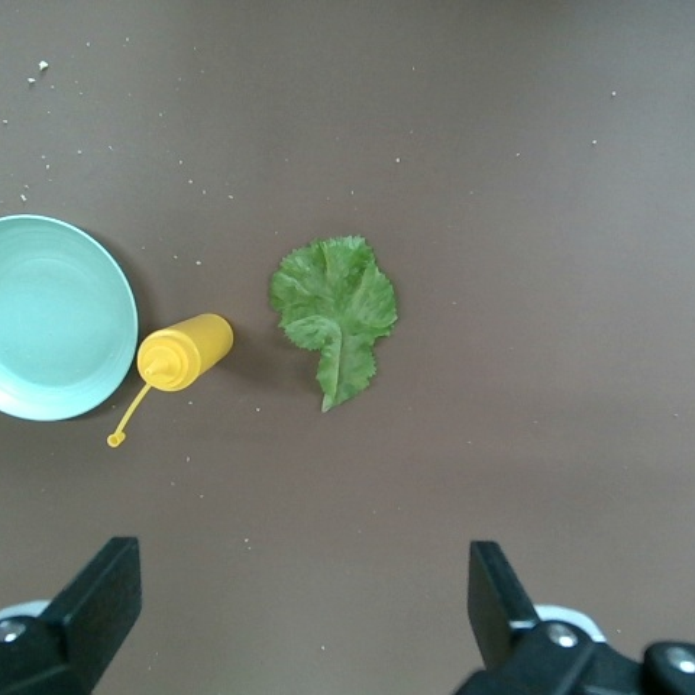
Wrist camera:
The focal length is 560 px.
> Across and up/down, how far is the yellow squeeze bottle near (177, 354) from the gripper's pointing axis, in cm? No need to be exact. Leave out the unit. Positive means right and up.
(-11, 3)
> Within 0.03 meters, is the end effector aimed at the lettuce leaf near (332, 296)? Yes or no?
No
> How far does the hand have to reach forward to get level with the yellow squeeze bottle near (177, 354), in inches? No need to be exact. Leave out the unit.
10
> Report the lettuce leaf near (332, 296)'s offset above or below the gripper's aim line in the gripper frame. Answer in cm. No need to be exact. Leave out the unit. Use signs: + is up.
7
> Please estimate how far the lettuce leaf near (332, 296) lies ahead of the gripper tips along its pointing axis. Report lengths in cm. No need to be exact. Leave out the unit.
39
